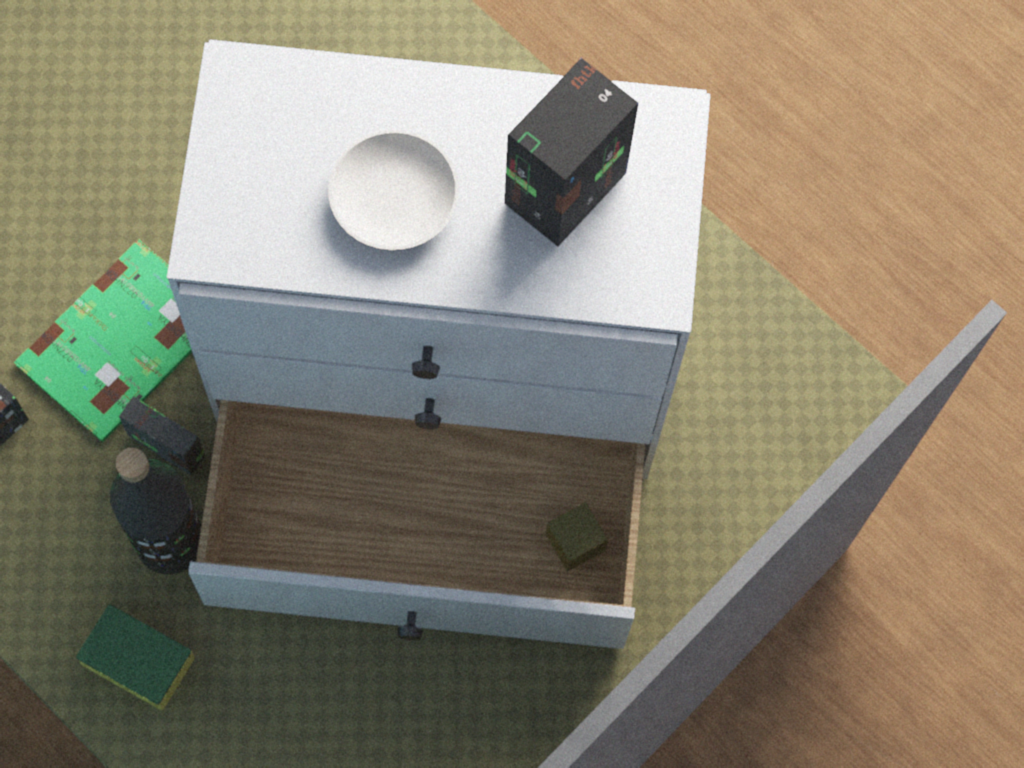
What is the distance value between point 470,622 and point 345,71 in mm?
617

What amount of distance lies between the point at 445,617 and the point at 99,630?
14.58 inches

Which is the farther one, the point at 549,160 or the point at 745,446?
the point at 745,446

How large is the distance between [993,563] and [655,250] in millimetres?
1265

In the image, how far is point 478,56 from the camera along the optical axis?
2.619m

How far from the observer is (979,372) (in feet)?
10.481

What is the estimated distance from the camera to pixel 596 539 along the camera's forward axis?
2.373 meters

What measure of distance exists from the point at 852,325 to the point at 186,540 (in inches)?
49.05

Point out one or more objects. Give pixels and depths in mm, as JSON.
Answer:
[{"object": "box", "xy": [162, 435], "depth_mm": 2384}, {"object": "book", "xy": [111, 343], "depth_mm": 2481}]

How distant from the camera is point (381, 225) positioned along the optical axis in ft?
6.639

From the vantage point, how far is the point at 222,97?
2.066 meters

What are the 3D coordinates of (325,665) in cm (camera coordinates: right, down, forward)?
(-20.1, 30.4, 238.2)

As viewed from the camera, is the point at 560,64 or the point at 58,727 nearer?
the point at 58,727

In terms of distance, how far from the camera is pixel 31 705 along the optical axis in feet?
9.872

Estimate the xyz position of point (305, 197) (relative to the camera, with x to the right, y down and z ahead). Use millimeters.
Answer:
(-191, -172, 2035)

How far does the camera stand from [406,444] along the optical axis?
2.453 metres

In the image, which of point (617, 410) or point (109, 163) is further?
point (109, 163)

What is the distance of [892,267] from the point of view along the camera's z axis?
3.244 m
